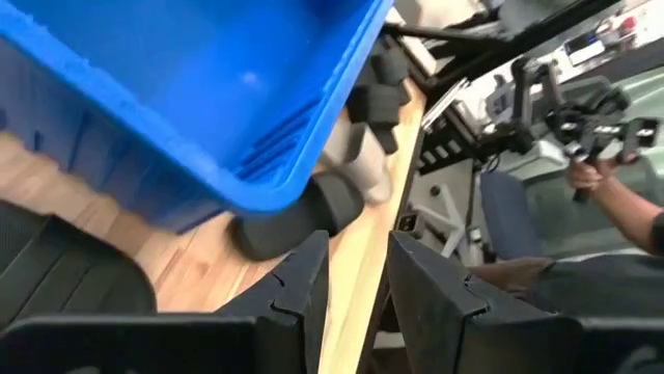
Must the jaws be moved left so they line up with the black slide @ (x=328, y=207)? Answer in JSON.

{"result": true}

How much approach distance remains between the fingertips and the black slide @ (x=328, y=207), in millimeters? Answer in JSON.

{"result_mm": 344}

